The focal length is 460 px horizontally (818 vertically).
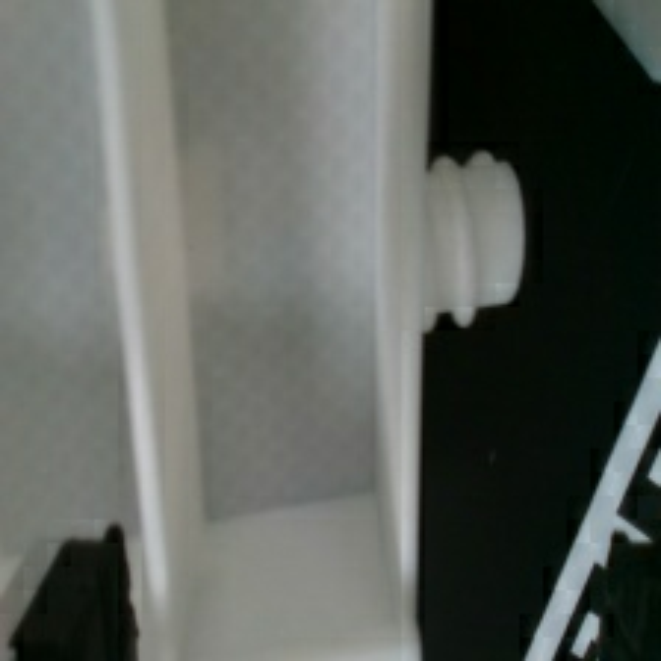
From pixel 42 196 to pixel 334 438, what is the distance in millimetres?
96

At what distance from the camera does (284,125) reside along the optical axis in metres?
0.14

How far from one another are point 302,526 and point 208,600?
1.29 inches

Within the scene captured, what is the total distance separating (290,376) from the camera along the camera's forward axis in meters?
0.15

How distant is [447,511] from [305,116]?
0.10 metres

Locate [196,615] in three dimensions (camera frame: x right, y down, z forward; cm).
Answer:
(-3.9, 4.6, 13.1)

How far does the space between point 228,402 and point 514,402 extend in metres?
0.10

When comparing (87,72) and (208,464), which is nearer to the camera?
(87,72)

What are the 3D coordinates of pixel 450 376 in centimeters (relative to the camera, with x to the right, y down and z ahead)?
(3.9, 1.0, 15.9)

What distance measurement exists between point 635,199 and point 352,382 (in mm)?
98

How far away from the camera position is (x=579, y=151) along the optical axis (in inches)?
5.81

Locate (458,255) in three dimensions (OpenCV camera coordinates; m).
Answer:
(0.030, -0.009, 0.112)

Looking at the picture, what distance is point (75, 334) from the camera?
0.465 feet

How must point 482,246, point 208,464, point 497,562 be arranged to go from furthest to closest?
1. point 497,562
2. point 208,464
3. point 482,246

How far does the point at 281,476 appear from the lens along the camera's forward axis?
0.16m

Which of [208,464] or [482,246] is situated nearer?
[482,246]

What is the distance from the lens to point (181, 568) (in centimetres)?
13.0

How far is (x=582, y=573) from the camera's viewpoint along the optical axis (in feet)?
0.60

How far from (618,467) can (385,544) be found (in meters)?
0.10

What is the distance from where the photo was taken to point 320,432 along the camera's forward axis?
0.510 feet

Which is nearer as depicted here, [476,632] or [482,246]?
[482,246]

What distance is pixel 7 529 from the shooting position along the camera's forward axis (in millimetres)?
151

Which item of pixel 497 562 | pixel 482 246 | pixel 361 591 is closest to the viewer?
pixel 482 246
